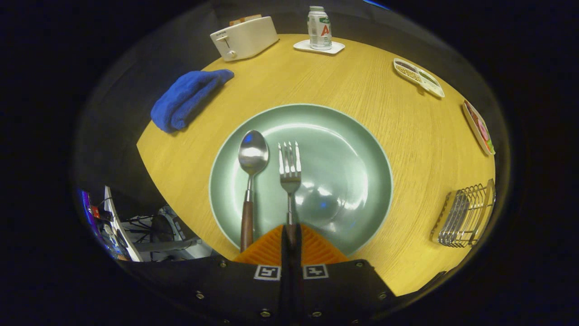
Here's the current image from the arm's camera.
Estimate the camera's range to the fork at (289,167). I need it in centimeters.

16.9

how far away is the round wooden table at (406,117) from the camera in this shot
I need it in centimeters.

19.0

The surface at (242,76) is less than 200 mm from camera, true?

No.

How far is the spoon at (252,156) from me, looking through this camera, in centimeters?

17.8

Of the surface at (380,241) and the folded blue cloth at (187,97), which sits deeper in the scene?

folded blue cloth at (187,97)

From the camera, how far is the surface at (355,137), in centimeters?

16.2

